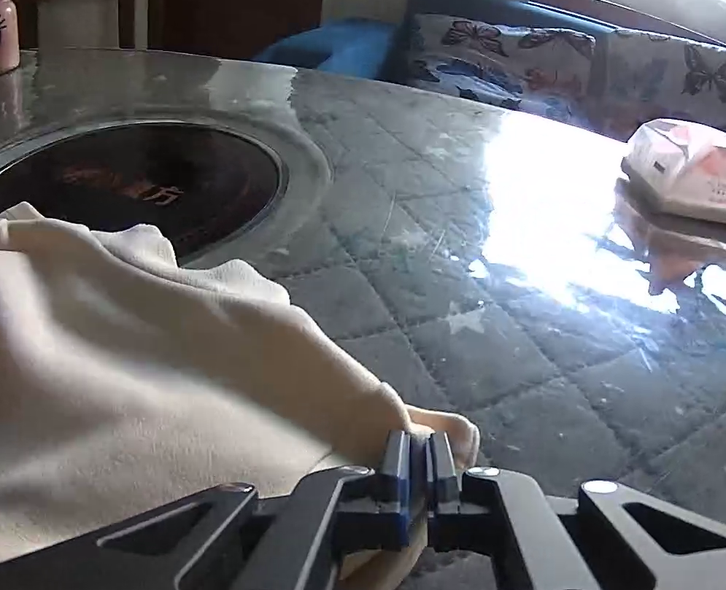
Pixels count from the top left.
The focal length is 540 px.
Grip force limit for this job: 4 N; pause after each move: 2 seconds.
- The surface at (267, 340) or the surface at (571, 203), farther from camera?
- The surface at (571, 203).
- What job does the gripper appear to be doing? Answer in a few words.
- Handling or folding a cloth
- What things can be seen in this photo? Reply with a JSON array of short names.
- ["gripper", "beige cloth", "table with clear cover", "dark round panel", "white and pink plastic-wrapped pack", "butterfly-patterned cushions", "blue seat", "pink object at the edge"]
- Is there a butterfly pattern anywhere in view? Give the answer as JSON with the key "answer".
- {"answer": "yes"}
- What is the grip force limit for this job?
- The grip force limit is 4 N.
